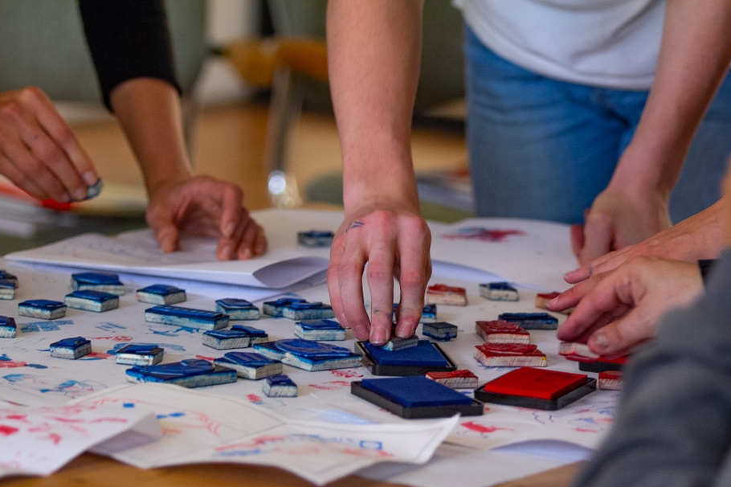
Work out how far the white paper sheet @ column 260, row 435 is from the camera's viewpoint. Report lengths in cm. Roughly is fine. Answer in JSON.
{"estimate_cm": 110}

